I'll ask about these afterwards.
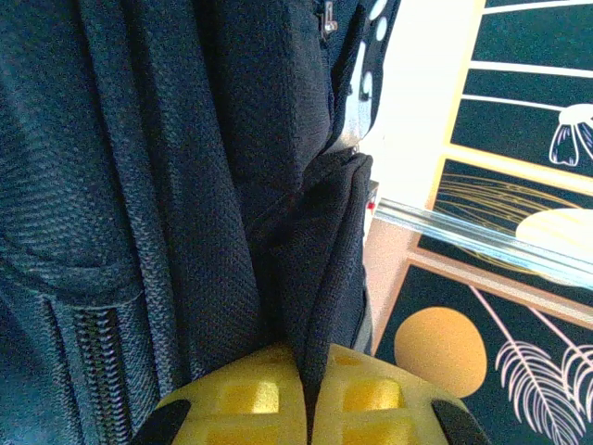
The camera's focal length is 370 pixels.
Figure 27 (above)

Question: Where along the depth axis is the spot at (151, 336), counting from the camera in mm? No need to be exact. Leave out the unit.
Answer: 86

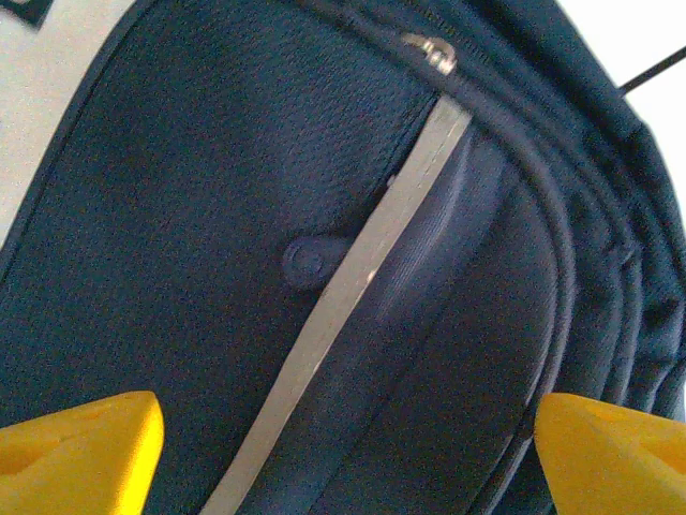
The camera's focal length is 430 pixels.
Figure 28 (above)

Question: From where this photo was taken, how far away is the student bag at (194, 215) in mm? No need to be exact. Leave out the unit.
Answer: 122

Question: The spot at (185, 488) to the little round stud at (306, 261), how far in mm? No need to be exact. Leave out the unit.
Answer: 77

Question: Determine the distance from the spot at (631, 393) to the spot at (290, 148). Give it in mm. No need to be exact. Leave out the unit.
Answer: 111

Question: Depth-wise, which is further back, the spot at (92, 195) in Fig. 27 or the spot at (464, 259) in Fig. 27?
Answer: spot at (464, 259) in Fig. 27

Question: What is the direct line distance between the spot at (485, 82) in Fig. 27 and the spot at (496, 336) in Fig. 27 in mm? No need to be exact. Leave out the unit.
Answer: 516

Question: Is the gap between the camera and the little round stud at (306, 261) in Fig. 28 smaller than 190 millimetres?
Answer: Yes.

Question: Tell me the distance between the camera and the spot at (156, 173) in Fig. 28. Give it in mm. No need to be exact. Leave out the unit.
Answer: 125

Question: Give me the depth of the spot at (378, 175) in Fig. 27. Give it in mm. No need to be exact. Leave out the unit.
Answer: 721

